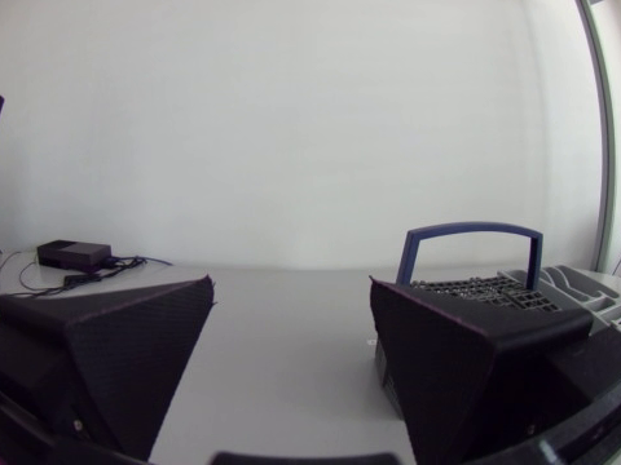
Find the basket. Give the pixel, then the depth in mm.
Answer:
[479, 284], 354 mm

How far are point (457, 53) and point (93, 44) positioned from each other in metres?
1.232

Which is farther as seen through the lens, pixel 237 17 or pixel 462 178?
pixel 462 178

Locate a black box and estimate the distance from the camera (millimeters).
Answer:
(74, 252), 607 millimeters

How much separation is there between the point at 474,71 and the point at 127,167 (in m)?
1.142

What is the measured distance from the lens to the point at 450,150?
0.798 m

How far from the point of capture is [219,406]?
29.1cm

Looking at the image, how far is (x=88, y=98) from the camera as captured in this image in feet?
2.212

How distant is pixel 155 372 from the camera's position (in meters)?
0.064

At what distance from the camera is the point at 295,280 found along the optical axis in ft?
2.403

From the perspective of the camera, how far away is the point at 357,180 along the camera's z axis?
2.605ft

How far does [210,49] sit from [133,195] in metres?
0.484

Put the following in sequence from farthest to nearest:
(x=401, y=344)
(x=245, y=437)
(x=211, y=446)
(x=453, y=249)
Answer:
(x=453, y=249) > (x=245, y=437) > (x=211, y=446) > (x=401, y=344)

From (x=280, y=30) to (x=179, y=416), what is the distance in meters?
0.902

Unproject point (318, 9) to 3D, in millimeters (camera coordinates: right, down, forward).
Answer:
(29, -658, 686)

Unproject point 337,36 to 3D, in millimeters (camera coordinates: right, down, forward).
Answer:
(80, -563, 708)

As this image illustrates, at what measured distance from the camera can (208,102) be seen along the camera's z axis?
0.720 metres

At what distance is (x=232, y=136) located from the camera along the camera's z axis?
744 mm

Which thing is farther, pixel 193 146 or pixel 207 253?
pixel 207 253
